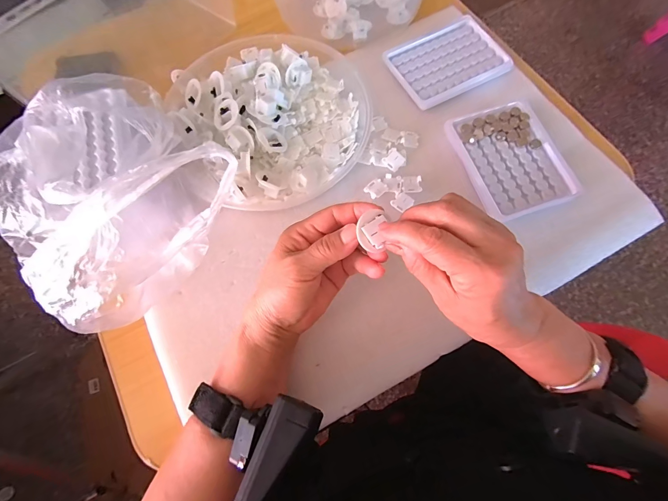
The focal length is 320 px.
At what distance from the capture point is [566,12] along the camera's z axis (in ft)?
4.862

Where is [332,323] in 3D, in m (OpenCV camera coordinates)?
(-0.002, 0.072, 0.316)

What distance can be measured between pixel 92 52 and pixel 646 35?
6.446ft

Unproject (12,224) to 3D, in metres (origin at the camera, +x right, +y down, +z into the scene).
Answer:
(-0.259, -0.021, 0.258)

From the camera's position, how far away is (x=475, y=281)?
0.192 meters

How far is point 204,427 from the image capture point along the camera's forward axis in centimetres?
23.9

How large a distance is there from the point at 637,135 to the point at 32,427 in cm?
223.3

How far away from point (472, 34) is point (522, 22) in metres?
1.375

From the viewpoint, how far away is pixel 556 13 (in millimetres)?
1414

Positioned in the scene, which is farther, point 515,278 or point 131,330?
point 131,330

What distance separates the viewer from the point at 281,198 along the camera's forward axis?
331 mm

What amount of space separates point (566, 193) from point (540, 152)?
52 millimetres

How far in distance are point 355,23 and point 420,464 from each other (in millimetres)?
566

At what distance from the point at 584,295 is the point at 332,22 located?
1.091 metres

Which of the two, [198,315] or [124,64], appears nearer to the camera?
[198,315]

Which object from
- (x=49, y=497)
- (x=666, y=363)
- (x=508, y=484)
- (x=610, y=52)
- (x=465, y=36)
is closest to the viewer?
(x=508, y=484)

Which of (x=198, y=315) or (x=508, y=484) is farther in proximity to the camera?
(x=508, y=484)

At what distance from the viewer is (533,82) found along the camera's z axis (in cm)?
39.6

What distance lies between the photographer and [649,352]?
55.3 centimetres

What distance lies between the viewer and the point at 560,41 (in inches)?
52.70

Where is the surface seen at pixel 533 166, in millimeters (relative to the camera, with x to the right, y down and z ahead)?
(212, -90, 341)

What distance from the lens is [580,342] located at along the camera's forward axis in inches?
9.34

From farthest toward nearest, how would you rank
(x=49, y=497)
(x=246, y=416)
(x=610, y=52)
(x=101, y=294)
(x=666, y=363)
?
(x=610, y=52) > (x=49, y=497) > (x=666, y=363) > (x=246, y=416) > (x=101, y=294)
